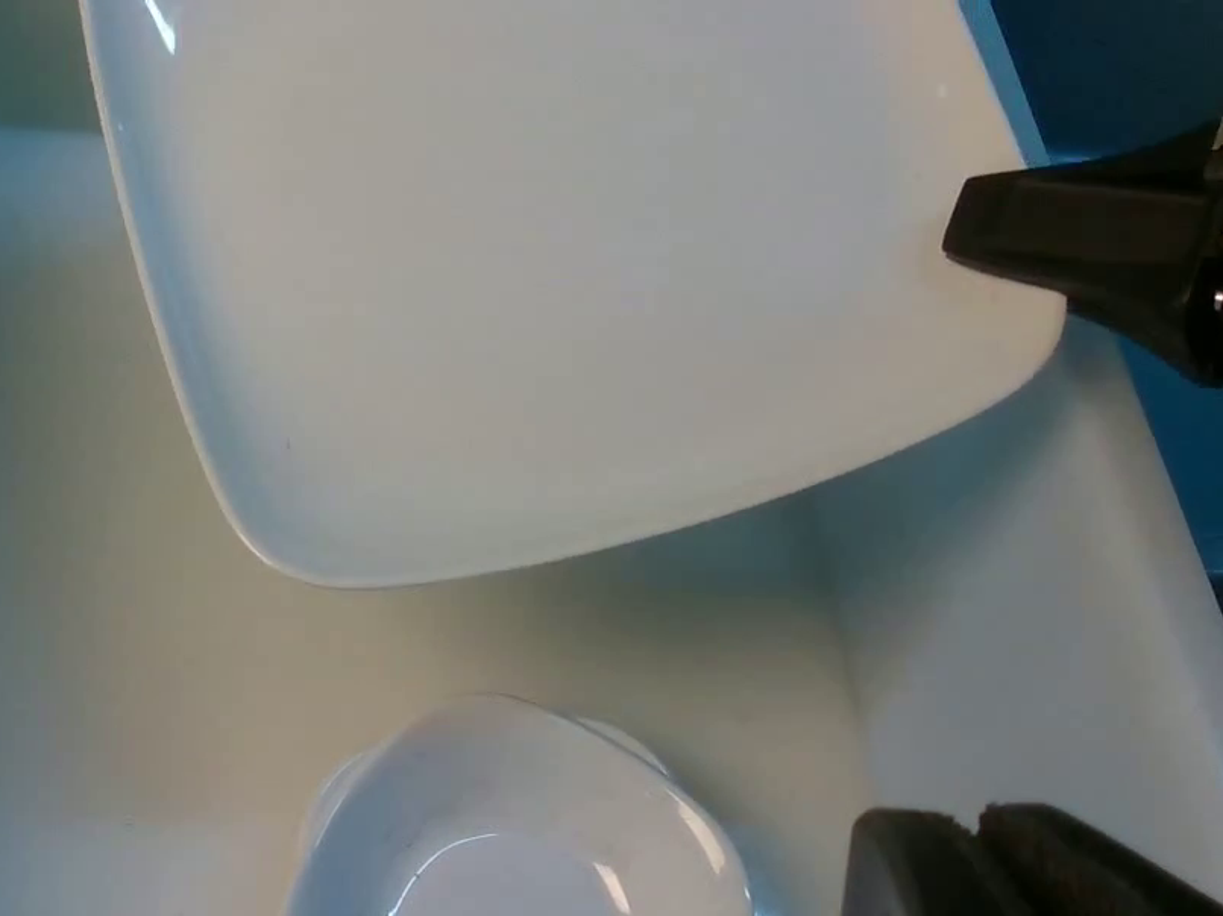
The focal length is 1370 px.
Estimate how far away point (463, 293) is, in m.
0.354
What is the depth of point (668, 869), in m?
0.434
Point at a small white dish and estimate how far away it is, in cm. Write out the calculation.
Pixel: (518, 915)
Edges: (292, 894), (748, 894)
Span in the image = 748 − 292 = 456 px
Actual span ≈ 14.0 cm
Depth = focal length × actual span / span in the image = 1370 × 14.0 / 456 = 42.1 cm
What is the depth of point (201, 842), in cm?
42.7
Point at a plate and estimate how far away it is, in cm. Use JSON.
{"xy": [565, 305], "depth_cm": 35.4}
